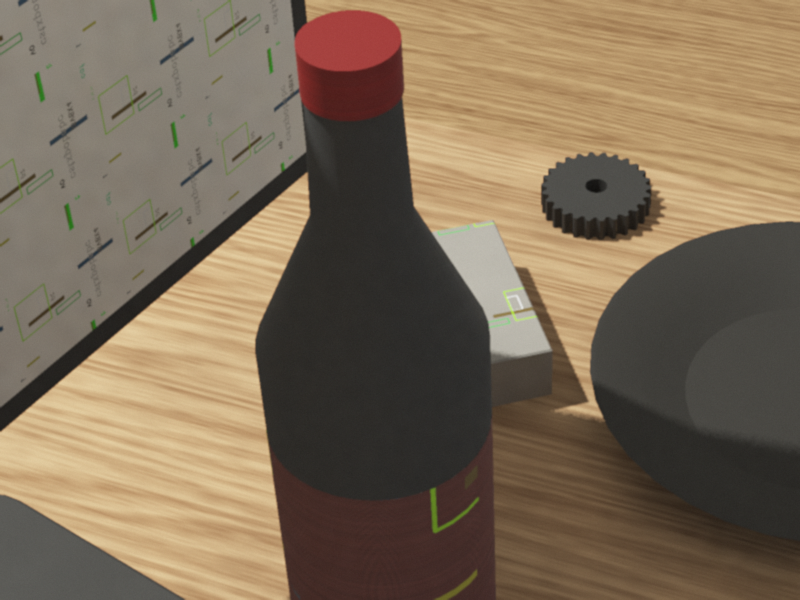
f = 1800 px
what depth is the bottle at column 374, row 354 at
About 54.4cm.
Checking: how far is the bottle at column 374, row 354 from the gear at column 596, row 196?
About 37.5cm.
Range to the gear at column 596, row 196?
About 89.8cm.
